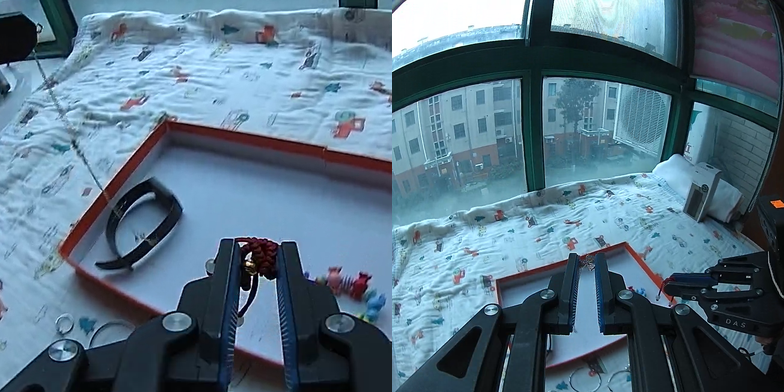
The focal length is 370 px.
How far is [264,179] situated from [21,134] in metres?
0.40

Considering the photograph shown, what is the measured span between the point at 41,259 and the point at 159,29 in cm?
41.5

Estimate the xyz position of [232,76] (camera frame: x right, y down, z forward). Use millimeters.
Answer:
(46, -158, 472)

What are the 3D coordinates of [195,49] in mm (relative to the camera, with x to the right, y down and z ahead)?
(-5, -224, 537)

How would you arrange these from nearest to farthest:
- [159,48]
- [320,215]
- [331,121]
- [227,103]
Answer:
1. [320,215]
2. [331,121]
3. [227,103]
4. [159,48]

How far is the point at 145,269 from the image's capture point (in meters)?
0.32

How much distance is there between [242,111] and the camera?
42.2 centimetres

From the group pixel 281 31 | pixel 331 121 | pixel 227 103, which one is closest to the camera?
pixel 331 121

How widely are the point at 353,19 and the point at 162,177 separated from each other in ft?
1.06

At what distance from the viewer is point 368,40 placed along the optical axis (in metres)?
0.42

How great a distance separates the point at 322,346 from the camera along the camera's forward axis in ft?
0.25

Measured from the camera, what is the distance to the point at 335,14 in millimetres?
431

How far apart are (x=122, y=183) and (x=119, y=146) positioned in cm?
8.8

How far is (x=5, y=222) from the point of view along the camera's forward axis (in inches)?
16.52

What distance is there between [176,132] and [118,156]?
3.13 inches

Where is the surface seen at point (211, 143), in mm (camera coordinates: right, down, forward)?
(17, -55, 388)

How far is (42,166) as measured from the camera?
18.47 inches

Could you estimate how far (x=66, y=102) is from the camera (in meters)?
0.56

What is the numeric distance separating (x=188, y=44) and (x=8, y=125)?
0.33m

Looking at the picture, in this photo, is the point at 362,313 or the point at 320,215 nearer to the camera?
the point at 362,313

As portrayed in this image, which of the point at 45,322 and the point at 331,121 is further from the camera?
the point at 331,121

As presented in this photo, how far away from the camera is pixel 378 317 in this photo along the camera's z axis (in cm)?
23.2

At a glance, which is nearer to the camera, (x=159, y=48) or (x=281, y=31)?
(x=281, y=31)
